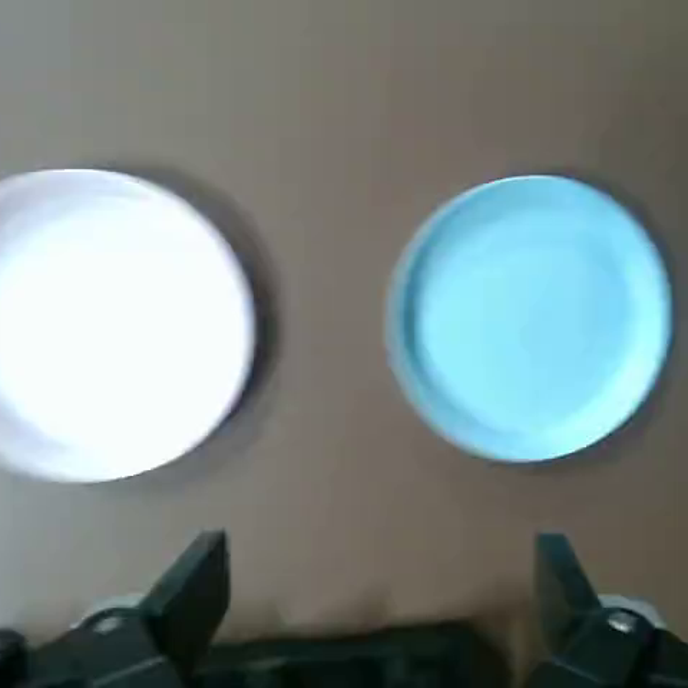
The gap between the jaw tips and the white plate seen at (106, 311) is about 27.6 centimetres.
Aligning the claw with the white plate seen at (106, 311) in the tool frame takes 18.6 centimetres left and 5.4 centimetres up.
